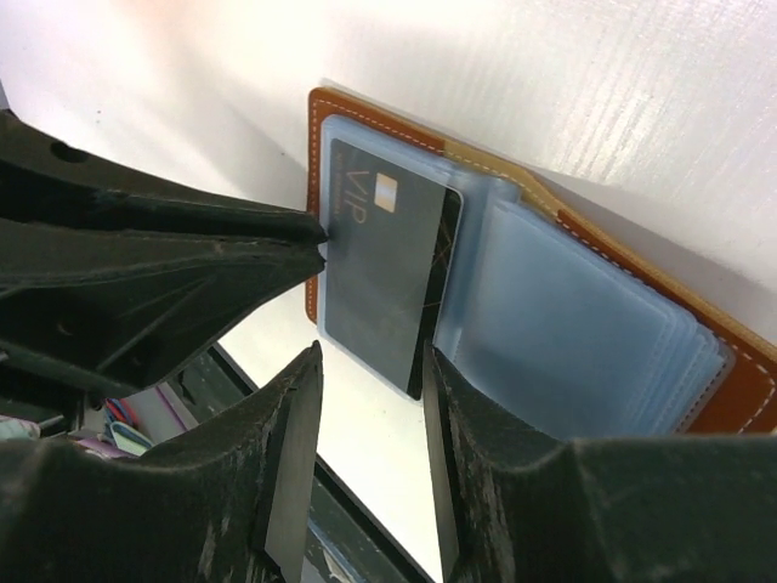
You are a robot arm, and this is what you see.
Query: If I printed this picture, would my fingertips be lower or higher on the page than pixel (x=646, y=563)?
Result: The fingertips are higher in the picture.
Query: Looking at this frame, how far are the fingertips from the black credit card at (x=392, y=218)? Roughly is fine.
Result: The black credit card is 44 mm away.
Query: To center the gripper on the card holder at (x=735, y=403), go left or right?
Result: Looks like right.
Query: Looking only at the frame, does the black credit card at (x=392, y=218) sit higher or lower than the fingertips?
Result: In the frame, the black credit card at (x=392, y=218) appears higher than the fingertips.
